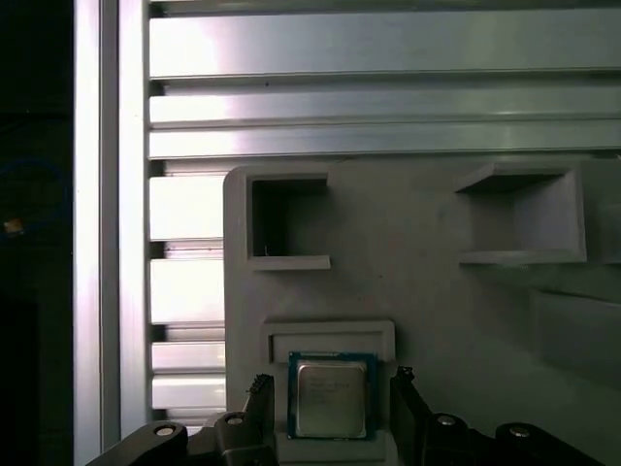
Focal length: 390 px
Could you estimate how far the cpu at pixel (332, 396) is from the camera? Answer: 16.2 centimetres
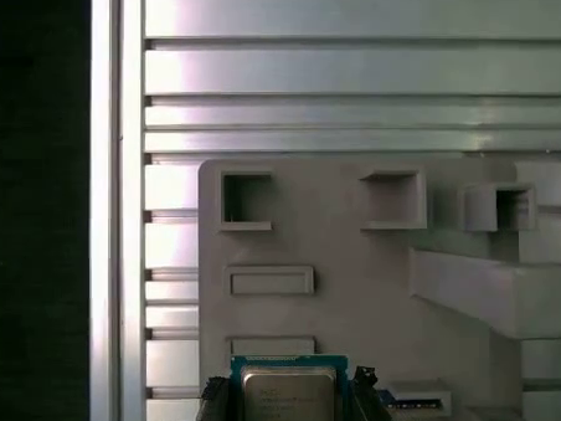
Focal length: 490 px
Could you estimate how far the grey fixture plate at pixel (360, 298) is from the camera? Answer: 33.4 centimetres
